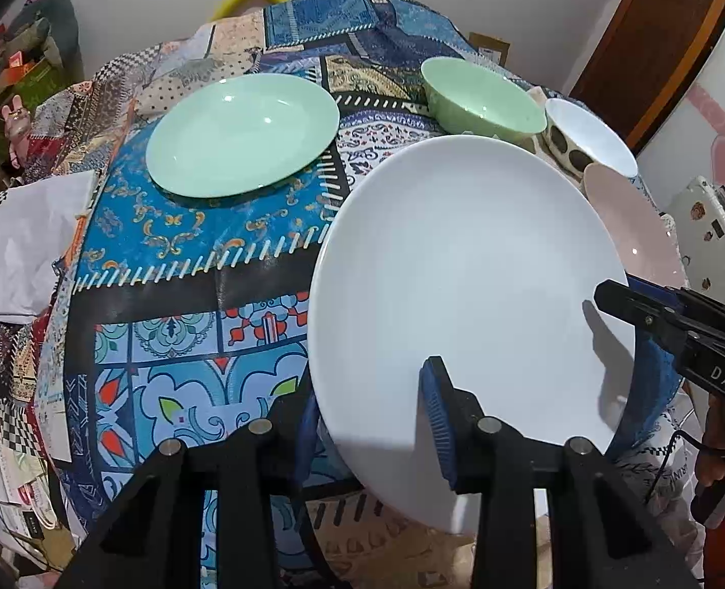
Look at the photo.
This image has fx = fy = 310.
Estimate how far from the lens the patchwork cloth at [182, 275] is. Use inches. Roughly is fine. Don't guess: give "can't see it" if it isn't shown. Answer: about 7 inches
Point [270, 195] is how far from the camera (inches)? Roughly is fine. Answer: about 9 inches
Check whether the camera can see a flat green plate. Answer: yes
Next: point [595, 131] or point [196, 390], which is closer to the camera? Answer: point [196, 390]
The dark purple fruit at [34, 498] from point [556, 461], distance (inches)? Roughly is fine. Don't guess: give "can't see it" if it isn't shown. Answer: can't see it
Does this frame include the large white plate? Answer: yes
